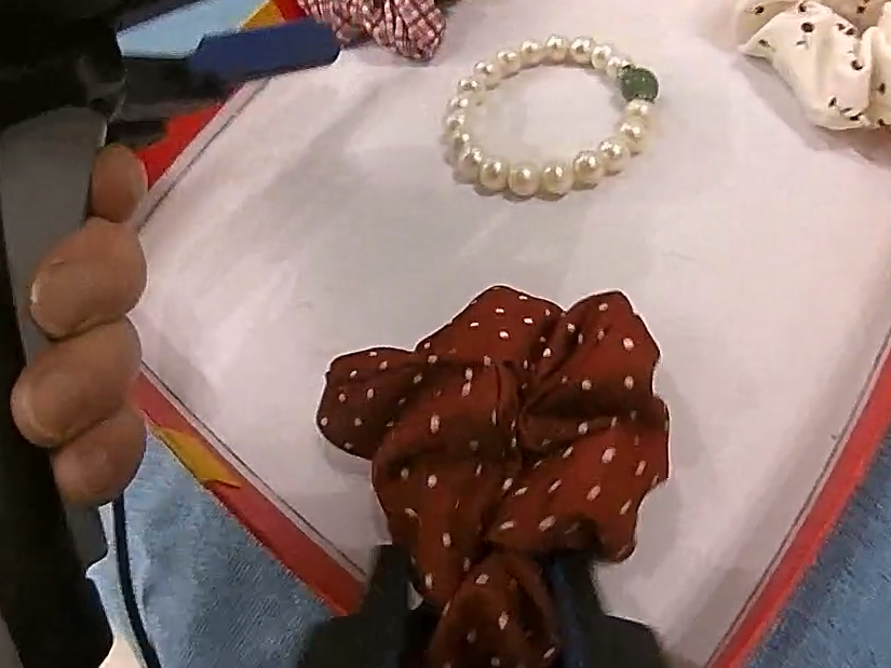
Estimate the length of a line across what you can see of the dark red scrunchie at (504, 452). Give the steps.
True size ≈ 5.4 cm
Edges: (393, 541), (669, 461)
Size in pixels = sqrt((669 - 393)^2 + (541 - 461)^2) = 287 px
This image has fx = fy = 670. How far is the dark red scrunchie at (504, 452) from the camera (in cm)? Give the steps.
Distance from the camera = focal length * true size / size in pixels = 670 * 5.4 / 287 = 12.6 cm
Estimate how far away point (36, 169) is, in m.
0.094
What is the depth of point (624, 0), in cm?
21.1
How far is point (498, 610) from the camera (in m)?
0.103
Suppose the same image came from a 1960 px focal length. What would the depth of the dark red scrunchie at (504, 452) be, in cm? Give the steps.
Distance from the camera = focal length * true size / size in pixels = 1960 * 5.4 / 287 = 36.9 cm
